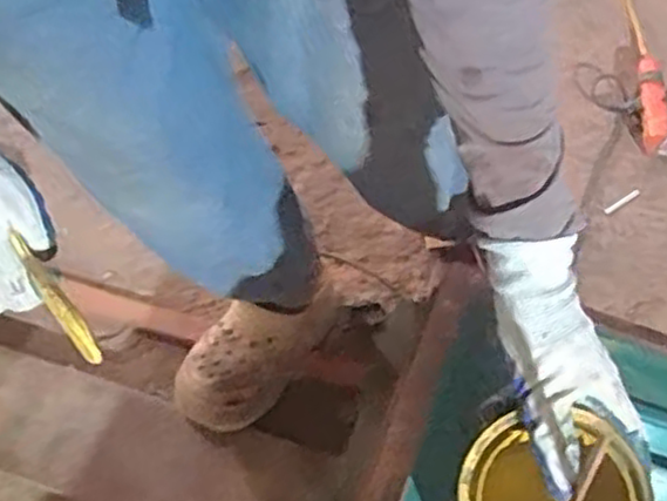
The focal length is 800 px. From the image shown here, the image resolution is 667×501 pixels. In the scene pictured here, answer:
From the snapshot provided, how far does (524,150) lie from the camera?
1.430 ft

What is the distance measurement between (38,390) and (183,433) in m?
0.184

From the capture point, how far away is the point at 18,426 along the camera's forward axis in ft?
3.305

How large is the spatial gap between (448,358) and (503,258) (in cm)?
19.8

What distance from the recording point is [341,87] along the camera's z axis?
0.651 meters

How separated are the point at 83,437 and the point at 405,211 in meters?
0.460

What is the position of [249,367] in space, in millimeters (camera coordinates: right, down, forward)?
(-100, 144, 994)

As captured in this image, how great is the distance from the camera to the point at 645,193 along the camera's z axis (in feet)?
3.824

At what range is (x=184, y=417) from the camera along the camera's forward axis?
100.3 centimetres

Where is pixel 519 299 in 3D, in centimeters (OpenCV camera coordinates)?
(10.8, 2.8, 45.4)

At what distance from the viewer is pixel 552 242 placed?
0.445m

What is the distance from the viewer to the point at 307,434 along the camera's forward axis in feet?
3.193

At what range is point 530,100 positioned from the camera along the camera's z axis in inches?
16.23

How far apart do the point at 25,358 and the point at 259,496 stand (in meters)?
0.349

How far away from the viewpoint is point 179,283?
1186mm

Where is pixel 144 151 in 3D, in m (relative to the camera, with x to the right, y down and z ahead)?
(-0.151, -0.079, 0.694)
